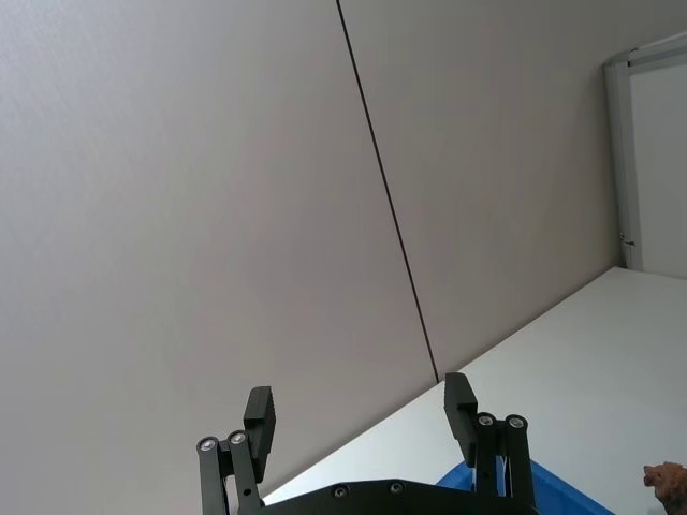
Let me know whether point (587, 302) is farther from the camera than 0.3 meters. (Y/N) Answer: Y
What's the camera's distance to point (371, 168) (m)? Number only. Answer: 0.505
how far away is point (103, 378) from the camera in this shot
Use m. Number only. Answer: 0.406
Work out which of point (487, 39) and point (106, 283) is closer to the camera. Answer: point (106, 283)
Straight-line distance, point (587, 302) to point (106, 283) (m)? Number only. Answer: 0.674
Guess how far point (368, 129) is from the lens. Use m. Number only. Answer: 0.495
